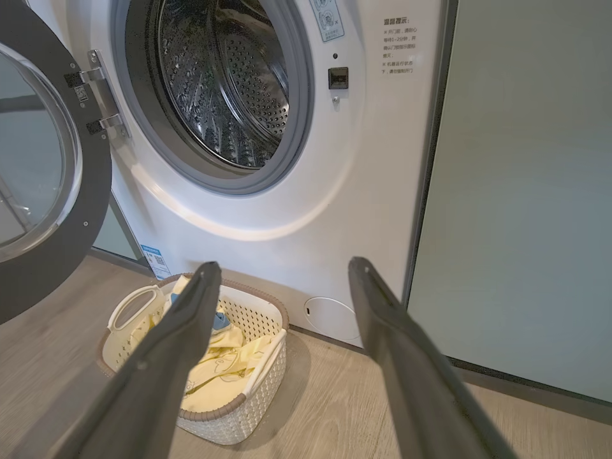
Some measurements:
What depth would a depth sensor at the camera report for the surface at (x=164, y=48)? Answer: Maybe 0.480 m.
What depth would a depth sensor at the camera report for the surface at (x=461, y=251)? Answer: Maybe 0.387 m.
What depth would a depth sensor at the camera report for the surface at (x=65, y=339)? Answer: Maybe 0.693 m.
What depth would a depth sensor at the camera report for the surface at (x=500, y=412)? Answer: Maybe 0.511 m.
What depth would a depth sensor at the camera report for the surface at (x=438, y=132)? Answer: Maybe 0.325 m.
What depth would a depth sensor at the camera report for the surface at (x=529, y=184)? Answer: Maybe 0.316 m.
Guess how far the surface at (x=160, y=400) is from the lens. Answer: It's roughly 0.063 m from the lens.
